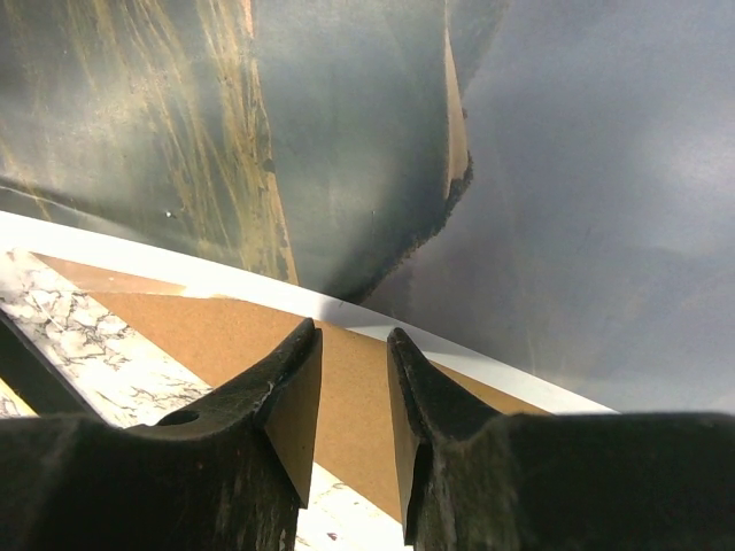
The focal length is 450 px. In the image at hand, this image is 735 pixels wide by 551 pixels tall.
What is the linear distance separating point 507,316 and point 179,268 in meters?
0.119

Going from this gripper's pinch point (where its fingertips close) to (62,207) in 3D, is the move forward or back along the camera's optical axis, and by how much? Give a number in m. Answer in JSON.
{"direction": "forward", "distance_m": 0.025}

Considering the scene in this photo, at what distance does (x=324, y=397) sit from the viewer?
18.3 cm

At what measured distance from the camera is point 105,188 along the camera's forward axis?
0.159 meters

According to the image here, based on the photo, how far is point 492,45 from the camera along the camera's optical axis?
92 millimetres

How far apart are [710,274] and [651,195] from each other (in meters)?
0.024

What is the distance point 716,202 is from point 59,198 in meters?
0.209

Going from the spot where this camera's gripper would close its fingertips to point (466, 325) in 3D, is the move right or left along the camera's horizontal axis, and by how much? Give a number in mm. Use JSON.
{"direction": "right", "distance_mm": 35}

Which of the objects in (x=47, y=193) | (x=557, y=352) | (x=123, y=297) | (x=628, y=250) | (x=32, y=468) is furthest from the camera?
(x=123, y=297)

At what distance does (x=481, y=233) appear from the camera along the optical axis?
117 millimetres

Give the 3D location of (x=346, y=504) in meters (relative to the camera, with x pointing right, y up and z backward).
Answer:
(-0.013, -0.120, -0.238)

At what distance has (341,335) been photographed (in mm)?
159

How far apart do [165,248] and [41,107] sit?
0.196ft

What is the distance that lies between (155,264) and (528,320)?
0.451ft

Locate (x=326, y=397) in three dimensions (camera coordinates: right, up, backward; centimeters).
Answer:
(-1.8, -4.8, -18.3)

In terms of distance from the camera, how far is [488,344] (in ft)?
0.449

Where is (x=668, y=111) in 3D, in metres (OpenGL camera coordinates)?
(0.059, 0.033, -0.088)

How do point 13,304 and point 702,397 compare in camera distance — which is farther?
point 13,304

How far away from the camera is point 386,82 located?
10.4 centimetres

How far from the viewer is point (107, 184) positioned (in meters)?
0.157

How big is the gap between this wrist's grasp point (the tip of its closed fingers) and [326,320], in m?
0.013

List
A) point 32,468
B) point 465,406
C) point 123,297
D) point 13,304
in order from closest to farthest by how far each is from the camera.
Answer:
1. point 32,468
2. point 465,406
3. point 123,297
4. point 13,304

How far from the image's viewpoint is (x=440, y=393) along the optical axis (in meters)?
0.088

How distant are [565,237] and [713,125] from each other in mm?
36

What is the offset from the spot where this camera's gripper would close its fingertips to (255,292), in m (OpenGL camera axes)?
(-0.036, 0.015, -0.013)

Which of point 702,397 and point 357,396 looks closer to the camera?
point 702,397
